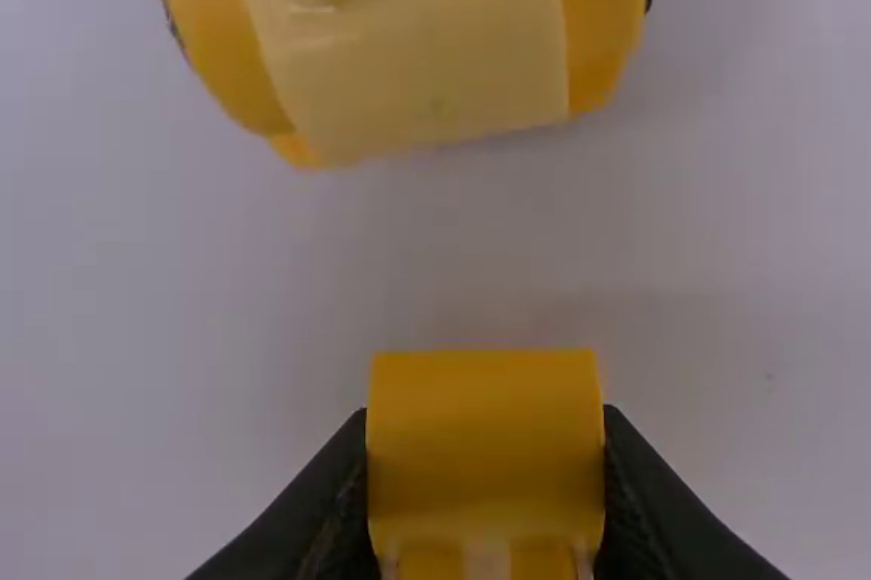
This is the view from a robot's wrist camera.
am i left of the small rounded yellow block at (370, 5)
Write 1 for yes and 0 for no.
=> 0
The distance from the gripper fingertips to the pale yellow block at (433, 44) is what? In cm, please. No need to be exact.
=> 6 centimetres.
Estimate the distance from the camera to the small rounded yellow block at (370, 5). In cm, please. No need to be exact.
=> 6 centimetres.
